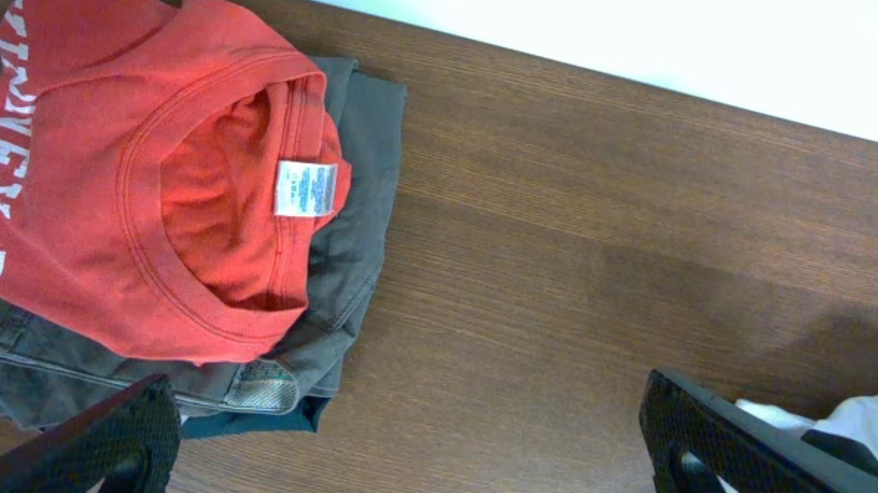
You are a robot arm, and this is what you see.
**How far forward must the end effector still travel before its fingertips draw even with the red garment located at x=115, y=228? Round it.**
Approximately 0.18 m

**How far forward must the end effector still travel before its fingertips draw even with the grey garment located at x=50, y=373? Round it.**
Approximately 0.15 m

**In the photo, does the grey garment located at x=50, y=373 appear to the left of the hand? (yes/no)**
Yes

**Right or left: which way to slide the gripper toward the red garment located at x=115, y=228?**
Left

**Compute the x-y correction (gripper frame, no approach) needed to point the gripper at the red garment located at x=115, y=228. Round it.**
0.17 m left, 0.05 m down

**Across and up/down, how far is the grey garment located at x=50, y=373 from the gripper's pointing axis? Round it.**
0.23 m left, 0.14 m down

